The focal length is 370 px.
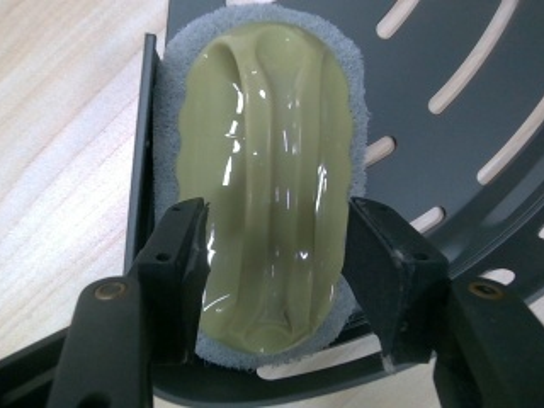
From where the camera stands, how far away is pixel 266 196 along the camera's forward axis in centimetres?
11.7

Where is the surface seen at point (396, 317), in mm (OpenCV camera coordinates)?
(25, 23, 77)

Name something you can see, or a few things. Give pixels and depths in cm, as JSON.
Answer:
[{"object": "scrubber", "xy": [264, 170], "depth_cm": 11.6}, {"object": "dark corner rack", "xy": [476, 109], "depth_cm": 17.4}]

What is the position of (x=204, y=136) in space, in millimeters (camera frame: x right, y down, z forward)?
(-23, -22, 122)

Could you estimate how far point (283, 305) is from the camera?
12.5cm

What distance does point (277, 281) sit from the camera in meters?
0.124

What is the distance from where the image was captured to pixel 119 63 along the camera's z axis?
145 mm

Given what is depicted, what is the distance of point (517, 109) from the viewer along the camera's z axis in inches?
6.99

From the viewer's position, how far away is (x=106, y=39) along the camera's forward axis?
143 mm

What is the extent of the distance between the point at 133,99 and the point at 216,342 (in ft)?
0.338

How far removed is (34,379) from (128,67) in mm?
124

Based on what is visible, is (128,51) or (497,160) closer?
(128,51)

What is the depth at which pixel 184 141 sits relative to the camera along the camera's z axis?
0.127m

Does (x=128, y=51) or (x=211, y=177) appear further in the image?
(x=128, y=51)

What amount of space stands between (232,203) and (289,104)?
3.6 centimetres

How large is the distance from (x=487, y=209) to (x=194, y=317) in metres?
0.153

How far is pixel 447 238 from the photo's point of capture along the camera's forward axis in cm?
17.8

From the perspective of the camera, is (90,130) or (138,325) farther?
(90,130)
